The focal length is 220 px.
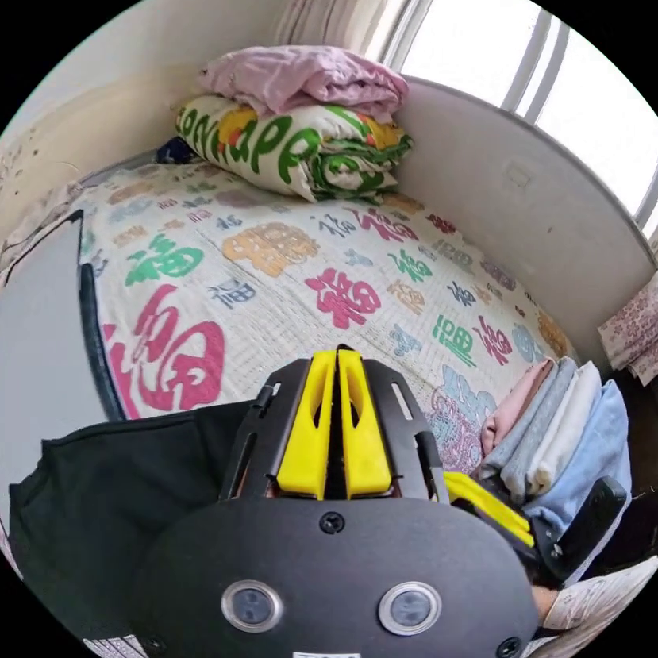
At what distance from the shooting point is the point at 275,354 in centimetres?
35.4

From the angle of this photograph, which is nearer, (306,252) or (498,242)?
(306,252)

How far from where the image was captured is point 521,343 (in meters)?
0.571

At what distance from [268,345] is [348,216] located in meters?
0.629

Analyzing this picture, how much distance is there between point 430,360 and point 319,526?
43.1 cm

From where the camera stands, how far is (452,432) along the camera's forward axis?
1.066 ft

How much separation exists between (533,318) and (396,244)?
67.5cm

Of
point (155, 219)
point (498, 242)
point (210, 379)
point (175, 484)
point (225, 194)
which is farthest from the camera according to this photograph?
point (498, 242)

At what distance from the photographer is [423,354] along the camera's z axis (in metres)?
0.425

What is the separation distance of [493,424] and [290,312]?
451 mm

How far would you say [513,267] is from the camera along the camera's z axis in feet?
2.829

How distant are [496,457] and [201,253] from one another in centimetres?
71.9

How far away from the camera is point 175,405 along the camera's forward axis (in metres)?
0.262

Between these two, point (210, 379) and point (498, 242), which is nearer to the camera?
point (210, 379)

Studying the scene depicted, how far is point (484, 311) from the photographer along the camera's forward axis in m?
0.610

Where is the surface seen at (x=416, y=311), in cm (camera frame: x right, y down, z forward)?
(20.8, -4.4, 51.0)

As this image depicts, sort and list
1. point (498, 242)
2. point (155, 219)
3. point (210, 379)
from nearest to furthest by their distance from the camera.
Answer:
point (210, 379)
point (155, 219)
point (498, 242)

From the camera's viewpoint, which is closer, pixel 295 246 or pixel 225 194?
pixel 295 246

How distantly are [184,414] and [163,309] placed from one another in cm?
21.8

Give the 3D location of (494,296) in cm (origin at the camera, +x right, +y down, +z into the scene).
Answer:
(62.0, -13.4, 69.9)

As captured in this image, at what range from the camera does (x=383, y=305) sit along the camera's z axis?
49.1 centimetres

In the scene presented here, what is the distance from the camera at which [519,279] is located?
0.865 meters

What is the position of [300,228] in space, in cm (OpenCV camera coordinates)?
(-8.7, -30.2, 63.5)
